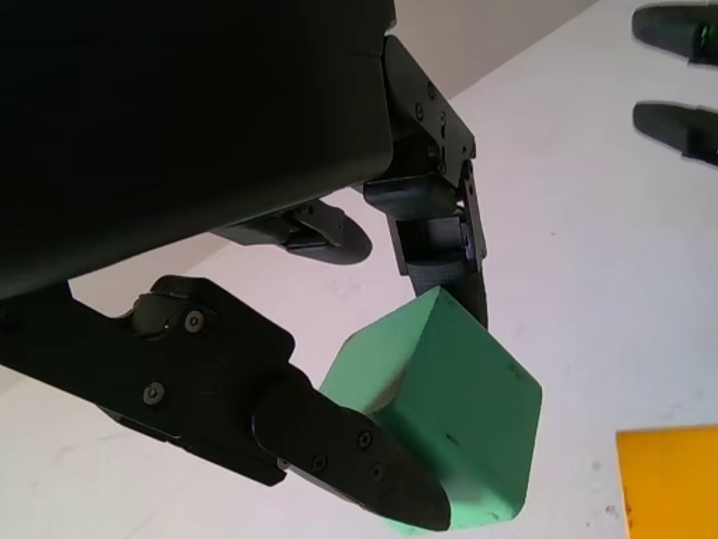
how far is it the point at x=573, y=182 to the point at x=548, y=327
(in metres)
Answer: 0.149
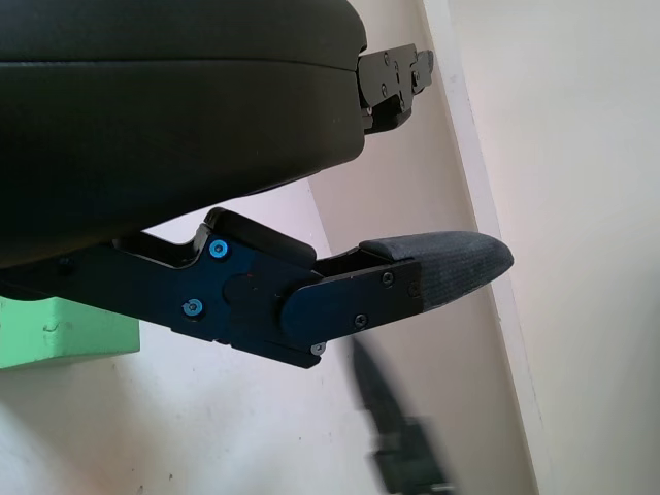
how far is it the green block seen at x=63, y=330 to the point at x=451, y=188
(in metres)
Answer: 0.592
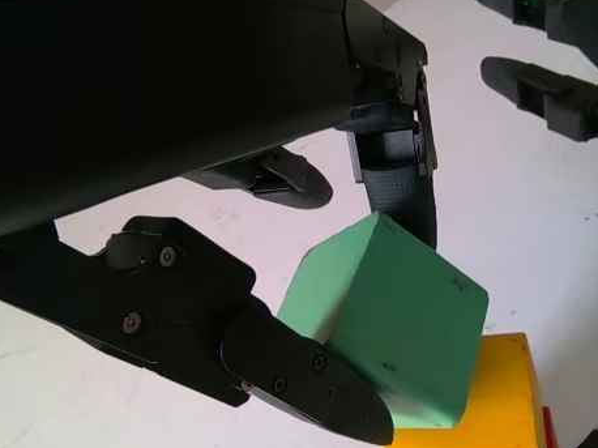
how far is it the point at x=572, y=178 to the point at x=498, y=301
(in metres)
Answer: 0.108
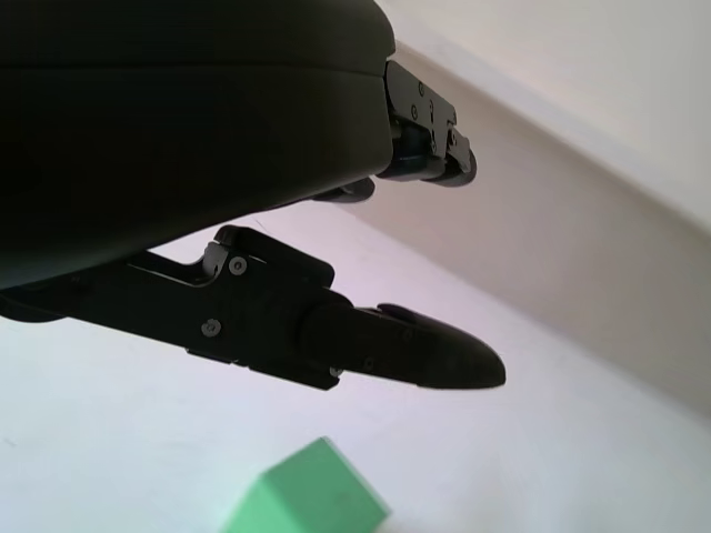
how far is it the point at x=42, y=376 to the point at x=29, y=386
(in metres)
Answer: 0.007
